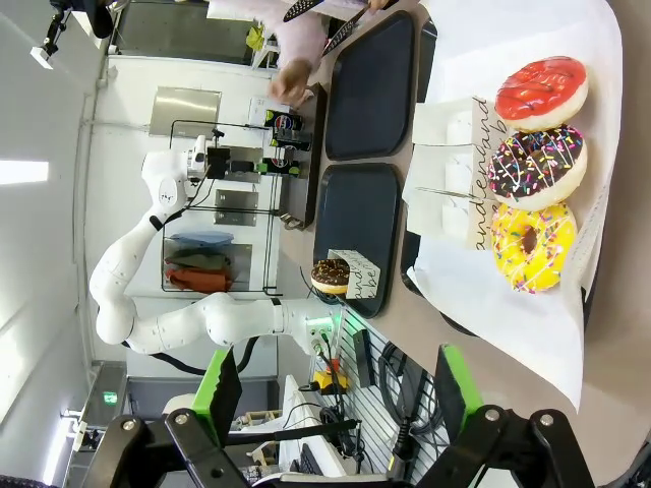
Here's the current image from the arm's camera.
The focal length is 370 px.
### Depth reading at point 624,356? Answer in a sentence.
It's about 21.9 cm away.

### Depth reading at the yellow donut @ 529,245? Answer in a sentence.
It's about 29.6 cm away.

### Depth reading at the chocolate @ 538,166? Answer in a sentence.
It's about 25.2 cm away.

### Depth reading at point 122,67? Answer in a sentence.
It's about 336.4 cm away.

### Depth reading at point 519,48? Answer in a sentence.
It's about 31.6 cm away.

### Depth reading at point 17,135? Answer in a sentence.
It's about 209.3 cm away.

### How far does the camera sit from point 131,175? Answer in a sentence.
I'd say 363.4 cm.

